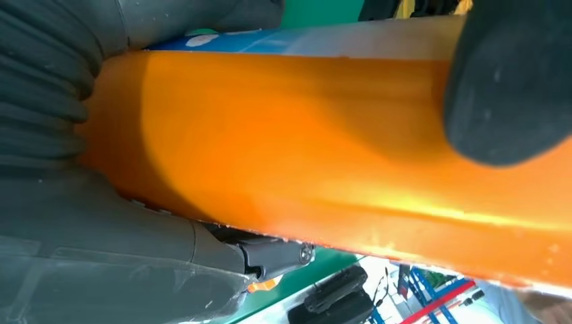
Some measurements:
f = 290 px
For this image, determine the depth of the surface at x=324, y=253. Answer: around 63.8 cm
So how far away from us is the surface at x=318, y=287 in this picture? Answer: around 78.3 cm
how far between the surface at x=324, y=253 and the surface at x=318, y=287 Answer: around 20.0 cm
